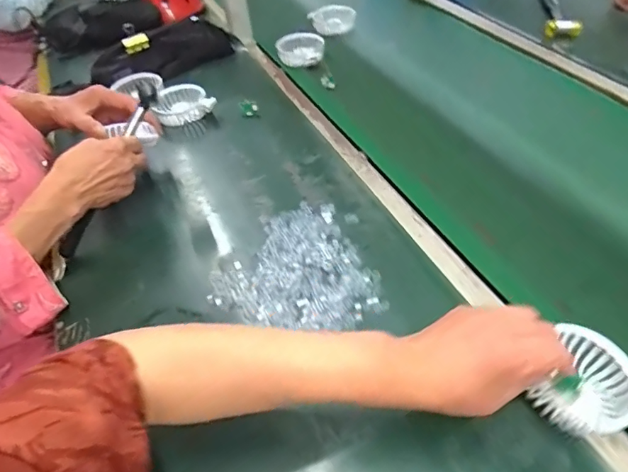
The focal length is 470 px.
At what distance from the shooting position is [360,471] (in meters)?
0.396

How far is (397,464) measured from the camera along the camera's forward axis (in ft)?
1.300

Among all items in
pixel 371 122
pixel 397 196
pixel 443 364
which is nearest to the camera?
pixel 443 364

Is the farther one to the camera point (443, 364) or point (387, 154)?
point (387, 154)

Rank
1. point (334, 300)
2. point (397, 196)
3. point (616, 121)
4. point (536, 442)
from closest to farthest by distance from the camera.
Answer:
point (536, 442), point (334, 300), point (397, 196), point (616, 121)

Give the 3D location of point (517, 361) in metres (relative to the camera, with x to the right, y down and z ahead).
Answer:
(0.136, 0.084, 0.317)

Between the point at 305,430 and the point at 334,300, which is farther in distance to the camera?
the point at 334,300

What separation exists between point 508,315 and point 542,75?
610mm

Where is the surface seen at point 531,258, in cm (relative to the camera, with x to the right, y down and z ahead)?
(39.6, 4.1, 85.9)

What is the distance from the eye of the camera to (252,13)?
1.229 meters

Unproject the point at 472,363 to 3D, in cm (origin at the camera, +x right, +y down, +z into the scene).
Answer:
(10.8, 8.7, 32.2)

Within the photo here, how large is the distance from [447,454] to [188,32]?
83.4cm

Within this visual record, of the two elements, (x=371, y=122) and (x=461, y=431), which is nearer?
(x=461, y=431)

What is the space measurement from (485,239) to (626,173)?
25.4cm

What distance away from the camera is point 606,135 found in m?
0.728

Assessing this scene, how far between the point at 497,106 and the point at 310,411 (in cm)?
69.5

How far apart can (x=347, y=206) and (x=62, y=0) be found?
3.484ft

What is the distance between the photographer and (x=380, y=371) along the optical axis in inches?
13.24

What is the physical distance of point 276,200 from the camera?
24.73 inches

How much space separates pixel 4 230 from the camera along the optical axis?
498mm

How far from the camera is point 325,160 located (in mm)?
681

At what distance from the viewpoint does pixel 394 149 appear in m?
0.945

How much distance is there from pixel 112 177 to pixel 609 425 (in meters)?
0.546
